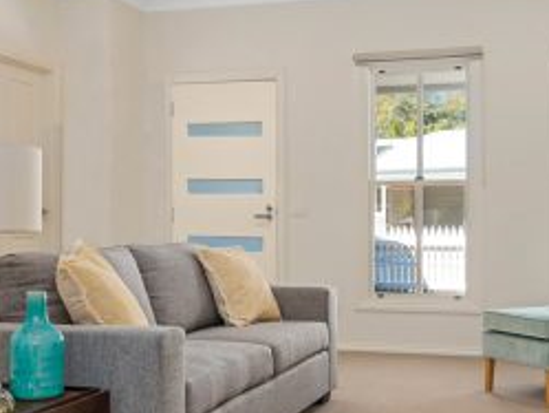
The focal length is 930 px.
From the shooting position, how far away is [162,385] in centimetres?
272

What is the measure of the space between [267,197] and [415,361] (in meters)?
1.63

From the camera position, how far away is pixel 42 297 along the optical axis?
8.44 ft

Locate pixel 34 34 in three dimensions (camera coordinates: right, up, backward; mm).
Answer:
(-1603, 1150, -6244)

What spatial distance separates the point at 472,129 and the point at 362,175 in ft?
2.70

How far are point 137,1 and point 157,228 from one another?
1.69m

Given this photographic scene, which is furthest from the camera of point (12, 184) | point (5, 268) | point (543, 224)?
point (543, 224)

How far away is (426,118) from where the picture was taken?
21.1 feet

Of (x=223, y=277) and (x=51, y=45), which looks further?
(x=51, y=45)

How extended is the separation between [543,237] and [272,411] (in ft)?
9.98

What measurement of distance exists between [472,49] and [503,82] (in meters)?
0.31

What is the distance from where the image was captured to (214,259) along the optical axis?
169 inches

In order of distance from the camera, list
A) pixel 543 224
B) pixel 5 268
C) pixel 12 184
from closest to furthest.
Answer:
1. pixel 12 184
2. pixel 5 268
3. pixel 543 224

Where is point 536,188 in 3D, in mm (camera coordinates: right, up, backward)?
(1731, 116, -6048)

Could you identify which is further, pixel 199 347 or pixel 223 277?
pixel 223 277

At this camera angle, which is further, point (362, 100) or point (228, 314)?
point (362, 100)

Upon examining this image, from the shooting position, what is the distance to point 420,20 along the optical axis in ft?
20.9

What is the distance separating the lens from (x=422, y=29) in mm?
6348

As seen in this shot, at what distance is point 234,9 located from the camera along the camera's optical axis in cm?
680

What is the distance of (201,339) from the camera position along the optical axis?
375cm

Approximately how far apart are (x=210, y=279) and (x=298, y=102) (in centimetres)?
264

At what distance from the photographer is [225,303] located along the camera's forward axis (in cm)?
421

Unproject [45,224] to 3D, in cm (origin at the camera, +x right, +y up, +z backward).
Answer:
(-155, -12, -635)
